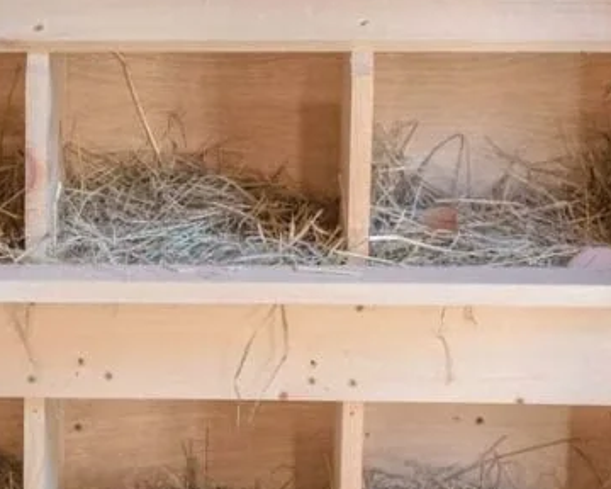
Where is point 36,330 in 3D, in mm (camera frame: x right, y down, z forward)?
(-425, 135, 2102)

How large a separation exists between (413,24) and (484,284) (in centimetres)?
42

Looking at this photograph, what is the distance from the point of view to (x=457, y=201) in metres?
2.40

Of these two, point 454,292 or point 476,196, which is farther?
point 476,196

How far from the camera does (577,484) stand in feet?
8.27

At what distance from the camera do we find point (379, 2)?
2.11m

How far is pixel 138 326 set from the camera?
211 centimetres

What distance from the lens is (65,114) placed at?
2396 millimetres

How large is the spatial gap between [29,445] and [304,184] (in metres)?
0.68

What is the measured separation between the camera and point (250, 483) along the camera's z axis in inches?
98.7

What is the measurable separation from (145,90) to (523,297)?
0.80 meters

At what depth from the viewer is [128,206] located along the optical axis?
232cm

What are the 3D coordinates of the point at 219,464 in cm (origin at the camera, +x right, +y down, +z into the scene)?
(-16, 41, 250)

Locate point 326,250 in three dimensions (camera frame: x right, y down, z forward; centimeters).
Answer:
(3, 1, 220)

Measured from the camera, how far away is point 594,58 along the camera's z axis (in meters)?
2.43

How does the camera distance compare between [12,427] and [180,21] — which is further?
[12,427]

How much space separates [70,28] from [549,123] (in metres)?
0.88

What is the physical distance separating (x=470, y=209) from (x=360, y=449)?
0.48 metres

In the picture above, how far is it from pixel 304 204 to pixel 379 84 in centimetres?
26

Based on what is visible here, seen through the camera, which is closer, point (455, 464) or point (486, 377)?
point (486, 377)

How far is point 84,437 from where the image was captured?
8.12ft
